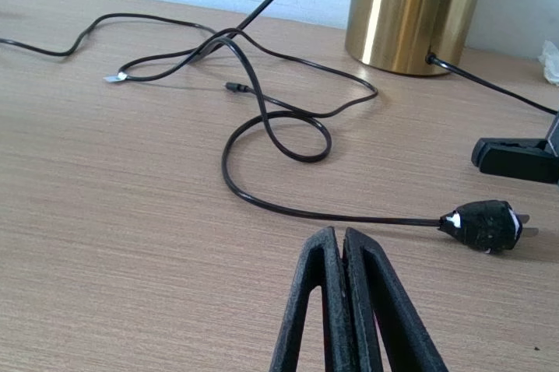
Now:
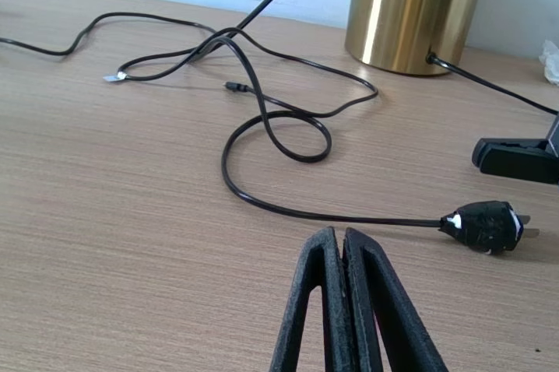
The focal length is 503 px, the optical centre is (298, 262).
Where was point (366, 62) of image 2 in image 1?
[366, 63]
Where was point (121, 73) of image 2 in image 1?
[122, 74]
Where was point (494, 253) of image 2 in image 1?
[493, 252]
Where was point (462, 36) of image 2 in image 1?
[461, 36]
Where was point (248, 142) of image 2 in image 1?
[248, 141]
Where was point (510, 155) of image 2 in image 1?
[509, 154]
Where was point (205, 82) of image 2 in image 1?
[206, 82]
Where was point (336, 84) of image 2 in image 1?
[336, 84]
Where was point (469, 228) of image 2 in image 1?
[469, 227]
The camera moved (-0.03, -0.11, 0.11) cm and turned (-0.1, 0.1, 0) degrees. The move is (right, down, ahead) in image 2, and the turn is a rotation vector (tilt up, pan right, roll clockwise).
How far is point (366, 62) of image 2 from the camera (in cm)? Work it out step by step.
Same point in image 1: (366, 63)
Lens distortion: small
Without the rotation = (366, 63) rotated by (0.1, -0.1, 0) degrees = (365, 62)
Parallax in x = 365 - 366 = -1 px, too small to triangulate
Depth ≈ 52.4 cm
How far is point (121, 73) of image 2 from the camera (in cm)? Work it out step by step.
Same point in image 1: (122, 74)
Lens distortion: small
Without the rotation = (122, 74) rotated by (0.1, -0.1, 0) degrees = (121, 73)
Parallax in x = 121 - 121 = 0 px, too small to triangulate
Depth ≈ 43.0 cm
